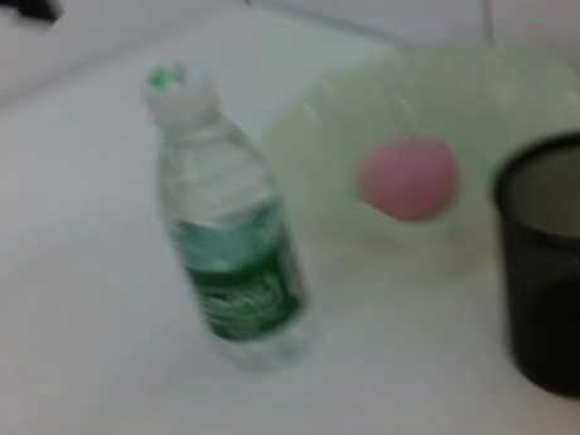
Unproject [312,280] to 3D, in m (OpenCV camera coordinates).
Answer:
(0.014, 0.039, 0.476)

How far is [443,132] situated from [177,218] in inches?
10.05

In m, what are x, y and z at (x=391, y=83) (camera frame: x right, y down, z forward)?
(0.076, -0.101, 0.578)

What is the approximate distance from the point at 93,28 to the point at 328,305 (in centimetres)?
55.5

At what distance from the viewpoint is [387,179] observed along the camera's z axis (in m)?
0.488

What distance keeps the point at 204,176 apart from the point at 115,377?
155 mm

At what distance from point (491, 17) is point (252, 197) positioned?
332 millimetres

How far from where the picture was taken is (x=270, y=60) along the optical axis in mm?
759

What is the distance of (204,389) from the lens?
0.425 metres

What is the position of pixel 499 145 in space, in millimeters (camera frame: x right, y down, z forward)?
(143, -49, 522)

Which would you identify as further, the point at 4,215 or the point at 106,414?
the point at 4,215

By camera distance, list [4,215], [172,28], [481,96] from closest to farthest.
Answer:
1. [481,96]
2. [4,215]
3. [172,28]

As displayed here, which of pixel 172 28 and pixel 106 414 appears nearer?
pixel 106 414

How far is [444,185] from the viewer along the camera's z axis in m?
0.487

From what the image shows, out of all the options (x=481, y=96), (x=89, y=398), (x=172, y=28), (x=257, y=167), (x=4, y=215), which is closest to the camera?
(x=257, y=167)

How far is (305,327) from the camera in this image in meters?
0.430

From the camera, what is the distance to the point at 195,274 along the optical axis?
390 mm

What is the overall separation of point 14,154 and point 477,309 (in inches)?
18.91

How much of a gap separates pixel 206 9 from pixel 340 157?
44.4cm

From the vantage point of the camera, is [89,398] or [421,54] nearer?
[89,398]

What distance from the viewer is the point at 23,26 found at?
2.742 feet

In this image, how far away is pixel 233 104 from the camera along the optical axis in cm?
69.9

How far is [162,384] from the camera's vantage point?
0.437m
